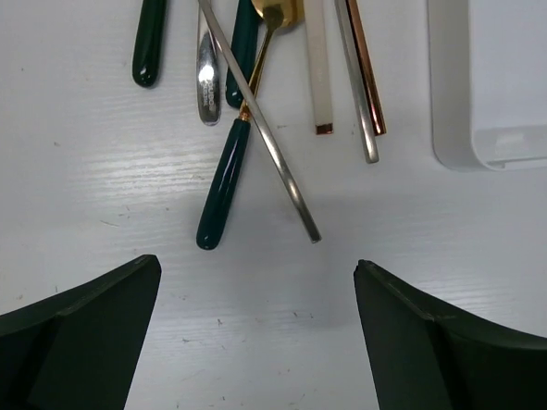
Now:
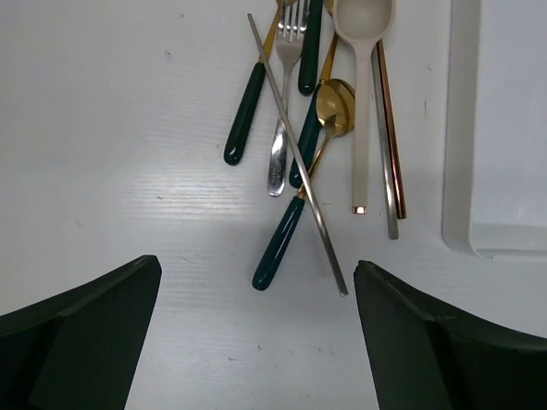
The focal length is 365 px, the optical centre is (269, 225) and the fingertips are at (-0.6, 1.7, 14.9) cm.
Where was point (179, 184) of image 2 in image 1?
[80, 122]
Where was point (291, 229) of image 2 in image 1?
[236, 166]
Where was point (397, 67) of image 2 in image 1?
out of view
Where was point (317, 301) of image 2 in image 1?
[283, 254]
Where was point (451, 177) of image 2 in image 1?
[440, 69]
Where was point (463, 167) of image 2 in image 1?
[455, 57]
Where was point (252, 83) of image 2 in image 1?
out of view
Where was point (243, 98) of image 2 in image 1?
out of view
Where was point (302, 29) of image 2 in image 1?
out of view
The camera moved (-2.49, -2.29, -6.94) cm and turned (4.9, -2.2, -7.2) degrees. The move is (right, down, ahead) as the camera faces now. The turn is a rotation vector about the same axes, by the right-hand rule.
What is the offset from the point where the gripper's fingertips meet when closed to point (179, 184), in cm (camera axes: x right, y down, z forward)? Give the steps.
In image 1: (80, 122)
Lens distortion: small
Corrected for the turn = (80, 122) rotated by (-4.9, 2.2, 7.2) degrees = (113, 136)
Parallax in x = 113 − 179 = -66 px
Pixels from centre = 113 − 269 = -156 px
Depth = (focal length × move right − pixels from centre × move ahead) ÷ parallax = (365 × (-2.49) − (-156) × (-6.94)) ÷ (-66) = (-908.85 − 1082.64) ÷ (-66) = -1991.49 ÷ (-66) = 30.2 cm
Right of the camera = (x − centre x) × depth ÷ focal length = (179 − 269) × 30.2 ÷ 365 = -7.4 cm
Down from the camera = (y − centre y) × depth ÷ focal length = (184 − 225) × 30.2 ÷ 365 = -3.4 cm
Offset = (right, down, depth) − fingertips = (-7.4, -3.4, 30.2) − (-0.6, 1.7, 14.9) = (-6.8, -5.1, 15.3) cm
Between the fingers? no
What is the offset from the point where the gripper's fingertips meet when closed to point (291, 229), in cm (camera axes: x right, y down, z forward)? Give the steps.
In image 1: (236, 166)
Lens distortion: small
Corrected for the turn = (236, 166) rotated by (-4.9, 2.2, 7.2) degrees = (256, 195)
Parallax in x = 256 − 291 = -35 px
Pixels from centre = 256 − 269 = -13 px
Depth = (focal length × move right − pixels from centre × move ahead) ÷ parallax = (365 × (-2.49) − (-13) × (-6.94)) ÷ (-35) = (-908.85 − 90.22) ÷ (-35) = -999.07 ÷ (-35) = 28.5 cm
Right of the camera = (x − centre x) × depth ÷ focal length = (291 − 269) × 28.5 ÷ 365 = 1.7 cm
Down from the camera = (y − centre y) × depth ÷ focal length = (229 − 225) × 28.5 ÷ 365 = 0.3 cm
Offset = (right, down, depth) − fingertips = (1.7, 0.3, 28.5) − (-0.6, 1.7, 14.9) = (2.3, -1.4, 13.6) cm
Between the fingers? no
